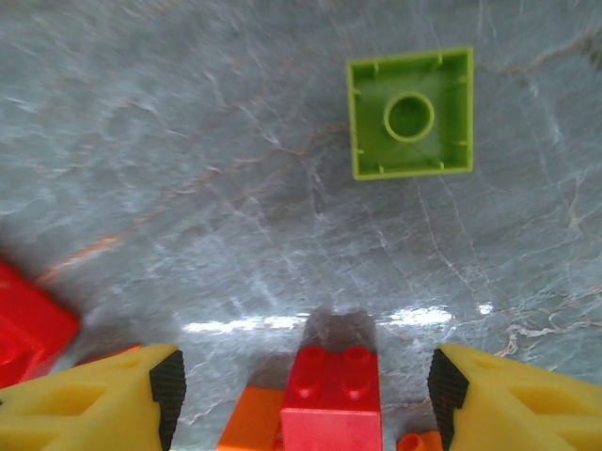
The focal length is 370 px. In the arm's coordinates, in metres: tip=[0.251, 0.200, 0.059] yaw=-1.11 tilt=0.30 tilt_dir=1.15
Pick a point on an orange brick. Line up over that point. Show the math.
Orange brick: pixel (252, 423)
Spot straight below the gripper: (329, 290)
Error right in the picture ~ -0.025 m
Error up in the picture ~ -0.046 m
Picture right, in the arm's axes = (cos(yaw), sin(yaw)) = (cos(-1.11), sin(-1.11)) = (0.445, -0.896)
Picture up, in the arm's axes = (-sin(yaw), cos(yaw)) = (0.896, 0.445)
Move = error right * picture right + error up * picture up = -0.025 * (0.445, -0.896) + (-0.046) * (0.896, 0.445) = (-0.052, 0.002) m
New position = tip + move = (0.251, 0.200) + (-0.052, 0.002) = (0.199, 0.202) m
Length of the move = sqrt((-0.052)**2 + 0.002**2) = 0.052 m
Lined up before moving (within 0.02 m)? 0.052 >= 0.02, so no
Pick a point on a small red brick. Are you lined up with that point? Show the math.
Small red brick: pixel (331, 381)
Spot straight below the gripper: (329, 290)
Error right in the picture ~ 0.004 m
Error up in the picture ~ -0.024 m
Picture right, in the arm's axes = (cos(yaw), sin(yaw)) = (cos(-1.11), sin(-1.11)) = (0.445, -0.896)
Picture up, in the arm's axes = (-sin(yaw), cos(yaw)) = (0.896, 0.445)
Move = error right * picture right + error up * picture up = 0.004 * (0.445, -0.896) + (-0.024) * (0.896, 0.445) = (-0.020, -0.014) m
New position = tip + move = (0.251, 0.200) + (-0.020, -0.014) = (0.231, 0.186) m
Length of the move = sqrt((-0.020)**2 + (-0.014)**2) = 0.024 m
Lined up (within 0.02 m)? 0.024 >= 0.02, so no
